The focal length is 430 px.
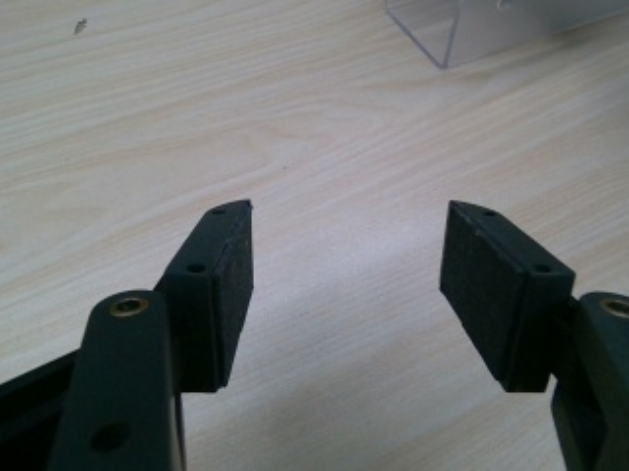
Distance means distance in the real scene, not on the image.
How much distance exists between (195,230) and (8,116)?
185 millimetres

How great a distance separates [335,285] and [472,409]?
0.204ft

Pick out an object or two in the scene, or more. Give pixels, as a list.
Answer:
- clear plastic stand (455,26)

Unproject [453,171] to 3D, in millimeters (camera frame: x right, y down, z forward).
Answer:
(62, -28, 188)

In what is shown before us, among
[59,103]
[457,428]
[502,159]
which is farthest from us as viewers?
[59,103]

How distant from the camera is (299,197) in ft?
0.599

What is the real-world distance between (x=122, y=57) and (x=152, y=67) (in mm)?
21

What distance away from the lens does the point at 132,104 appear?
21.6cm

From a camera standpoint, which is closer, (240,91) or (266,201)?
(266,201)

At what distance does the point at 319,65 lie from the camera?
0.749 ft

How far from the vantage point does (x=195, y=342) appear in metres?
0.078

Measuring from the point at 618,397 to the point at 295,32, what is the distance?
23.9cm

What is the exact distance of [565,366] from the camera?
7.3 centimetres

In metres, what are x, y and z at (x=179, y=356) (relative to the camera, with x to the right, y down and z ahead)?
(-0.024, 0.021, 0.075)

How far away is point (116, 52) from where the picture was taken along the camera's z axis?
239mm

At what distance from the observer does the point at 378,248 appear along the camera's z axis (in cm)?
16.9

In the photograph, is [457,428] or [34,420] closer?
[34,420]

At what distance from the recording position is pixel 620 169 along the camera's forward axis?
0.187 m
